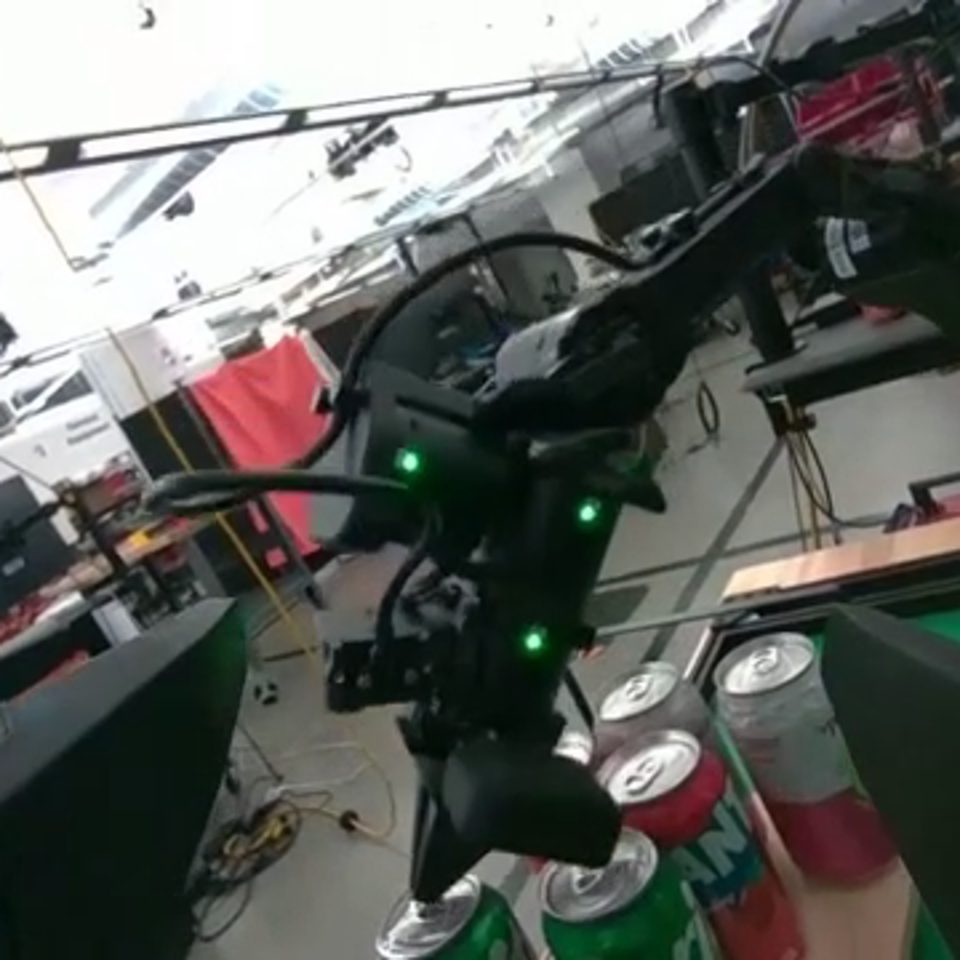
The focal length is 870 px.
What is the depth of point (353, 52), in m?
4.399
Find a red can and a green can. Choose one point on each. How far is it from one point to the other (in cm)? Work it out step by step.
Red can: at (774, 705), depth: about 43.1 cm
Green can: at (620, 908), depth: about 34.4 cm
Gap across the image: about 11.1 cm
Depth gap = 43.1 - 34.4 = 8.7 cm
Total distance = sqrt(gap across the image^2 + depth gap^2) = sqrt(11.1^2 + 8.7^2) = 14.1 cm
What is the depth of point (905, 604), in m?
0.724
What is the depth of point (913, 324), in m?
1.020
